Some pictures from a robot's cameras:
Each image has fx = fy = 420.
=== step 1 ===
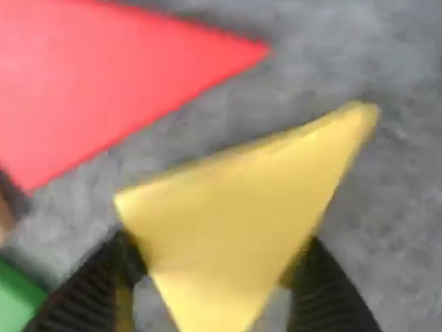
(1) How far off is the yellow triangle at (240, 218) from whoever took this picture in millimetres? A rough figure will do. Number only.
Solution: 109
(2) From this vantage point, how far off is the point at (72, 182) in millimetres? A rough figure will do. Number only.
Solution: 118
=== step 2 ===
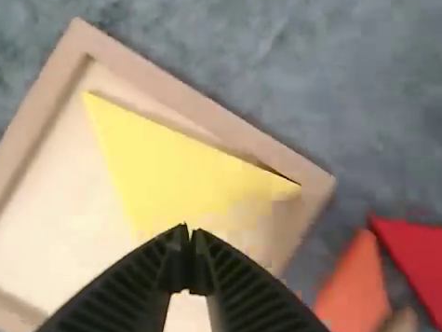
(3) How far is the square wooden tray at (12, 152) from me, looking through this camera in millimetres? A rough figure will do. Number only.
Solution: 173
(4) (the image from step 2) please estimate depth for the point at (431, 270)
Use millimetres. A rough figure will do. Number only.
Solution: 181
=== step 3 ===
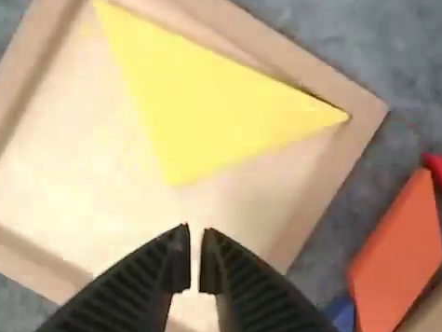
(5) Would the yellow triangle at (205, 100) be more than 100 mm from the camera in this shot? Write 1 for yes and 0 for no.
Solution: 1
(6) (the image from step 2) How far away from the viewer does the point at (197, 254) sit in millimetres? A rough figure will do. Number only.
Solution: 118
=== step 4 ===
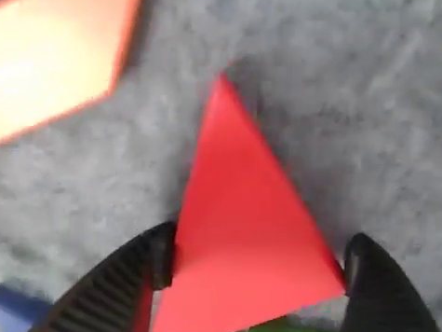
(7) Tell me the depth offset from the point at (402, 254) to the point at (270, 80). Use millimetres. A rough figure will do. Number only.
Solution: -25
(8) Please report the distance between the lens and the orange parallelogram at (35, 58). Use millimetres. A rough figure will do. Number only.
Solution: 92
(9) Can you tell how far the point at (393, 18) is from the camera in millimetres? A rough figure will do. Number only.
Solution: 92
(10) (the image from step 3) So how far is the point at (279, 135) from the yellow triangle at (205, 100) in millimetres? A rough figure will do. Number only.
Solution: 30
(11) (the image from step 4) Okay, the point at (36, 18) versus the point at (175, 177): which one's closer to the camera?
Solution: point at (36, 18)
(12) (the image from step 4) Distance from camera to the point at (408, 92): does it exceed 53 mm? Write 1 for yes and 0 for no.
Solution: 1
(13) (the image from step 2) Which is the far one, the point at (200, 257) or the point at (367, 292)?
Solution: point at (367, 292)
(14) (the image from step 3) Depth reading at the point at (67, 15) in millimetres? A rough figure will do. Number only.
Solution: 150
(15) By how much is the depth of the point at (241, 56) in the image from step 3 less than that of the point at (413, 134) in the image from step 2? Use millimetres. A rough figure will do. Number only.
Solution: 32
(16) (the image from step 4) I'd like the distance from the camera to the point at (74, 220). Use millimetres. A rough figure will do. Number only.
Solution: 122
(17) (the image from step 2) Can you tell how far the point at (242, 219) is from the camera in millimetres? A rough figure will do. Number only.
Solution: 175
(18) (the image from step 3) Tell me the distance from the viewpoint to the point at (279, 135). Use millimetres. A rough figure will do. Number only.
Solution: 153
